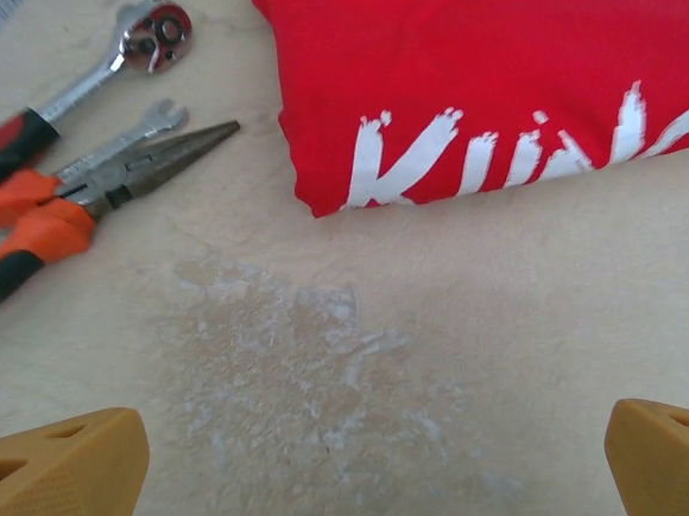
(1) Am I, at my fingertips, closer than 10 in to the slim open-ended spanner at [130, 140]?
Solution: Yes
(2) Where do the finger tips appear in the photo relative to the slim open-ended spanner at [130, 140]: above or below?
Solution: Below
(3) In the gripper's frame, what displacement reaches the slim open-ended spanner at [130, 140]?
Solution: Left 4.3 in, then up 1.1 in, then forward 5.5 in
